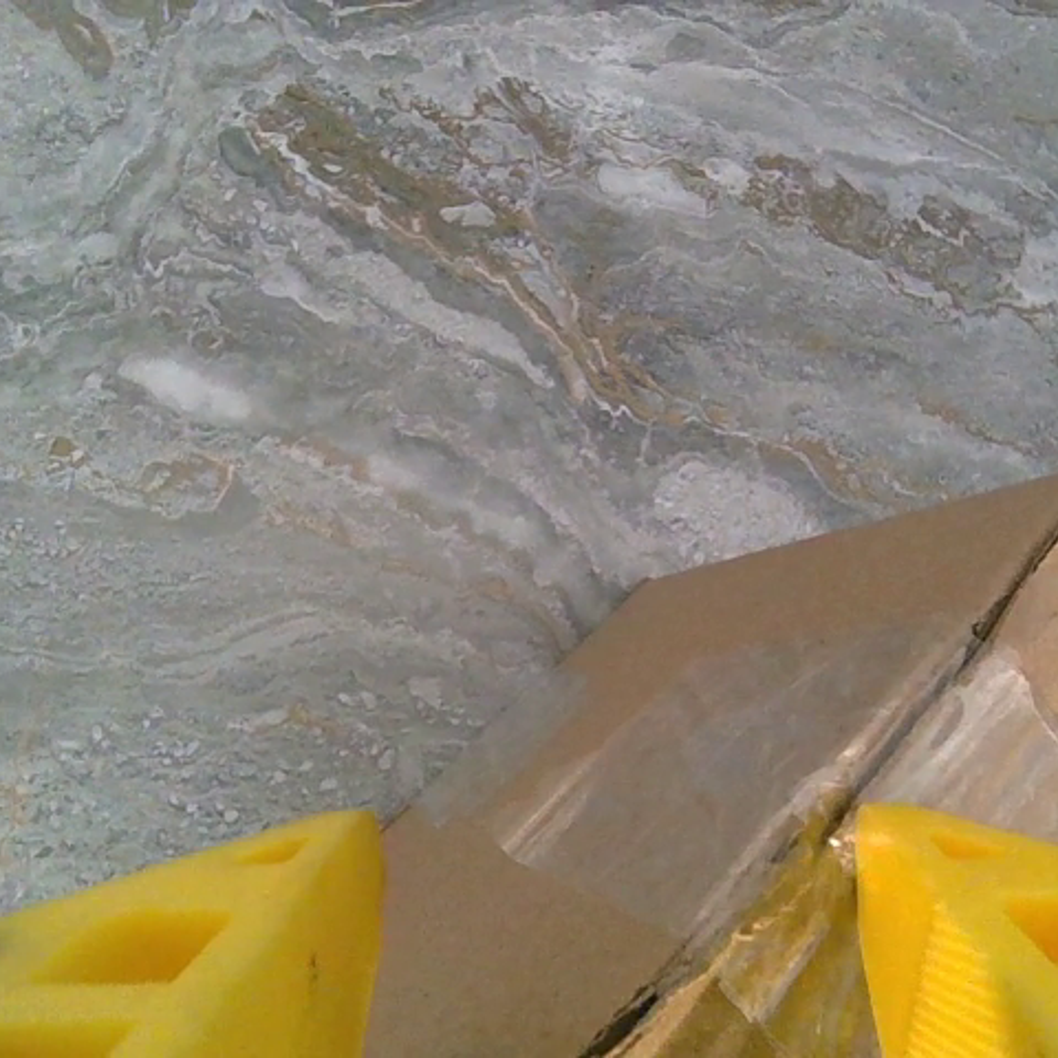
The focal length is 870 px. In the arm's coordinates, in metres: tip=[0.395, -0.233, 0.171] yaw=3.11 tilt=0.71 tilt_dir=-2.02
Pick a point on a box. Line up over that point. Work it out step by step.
Box: pixel (618, 882)
Where the gripper would land: (423, 762)
Error right in the picture: about 0.006 m
Error up in the picture: about -0.006 m
Picture right, in the arm's axes = (cos(yaw), sin(yaw)) = (cos(3.11), sin(3.11)) = (-1.000, 0.032)
Picture up, in the arm's axes = (-sin(yaw), cos(yaw)) = (-0.032, -1.000)
Move = error right * picture right + error up * picture up = 0.006 * (-1.000, 0.032) + (-0.006) * (-0.032, -1.000) = (-0.006, 0.006) m
New position = tip + move = (0.395, -0.233) + (-0.006, 0.006) = (0.389, -0.227) m
Length of the move = sqrt((-0.006)^2 + 0.006^2) = 0.008 m
Lined up already (within 0.02 m)? 0.008 < 0.02, so yes
